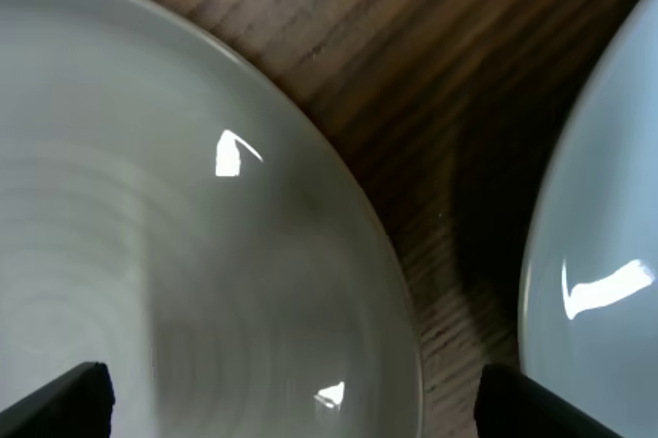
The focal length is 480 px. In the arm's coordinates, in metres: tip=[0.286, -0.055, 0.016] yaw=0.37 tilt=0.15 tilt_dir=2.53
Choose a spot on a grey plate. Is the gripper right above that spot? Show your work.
Grey plate: pixel (85, 247)
Where the gripper would land: (295, 328)
Error right in the picture ≈ -0.053 m
Error up in the picture ≈ 0.018 m
Picture right, in the arm's axes = (cos(yaw), sin(yaw)) = (cos(0.37), sin(0.37)) = (0.932, 0.362)
Picture up, in the arm's axes = (-sin(yaw), cos(yaw)) = (-0.362, 0.932)
Move = error right × picture right + error up × picture up = -0.053 × (0.932, 0.362) + 0.018 × (-0.362, 0.932) = (-0.056, -0.002) m
New position = tip + move = (0.286, -0.055) + (-0.056, -0.002) = (0.230, -0.057) m
Length of the move = √((-0.056)² + (-0.002)²) = 0.056 m
Lined up (within 0.02 m)? 0.056 ≥ 0.02, so no
